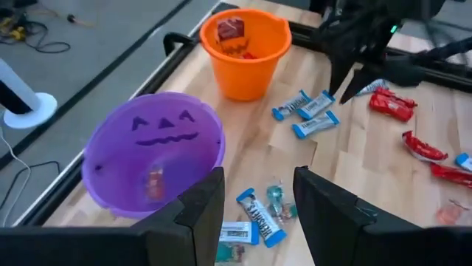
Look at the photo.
How far in front of the tool tip does the purple bucket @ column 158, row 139 sit along the gripper's pointing direction, ignoring sideways offset, in meters? Roughly is fine.
0.29
If the gripper were to line up with the purple bucket, would it shift left or right?
left
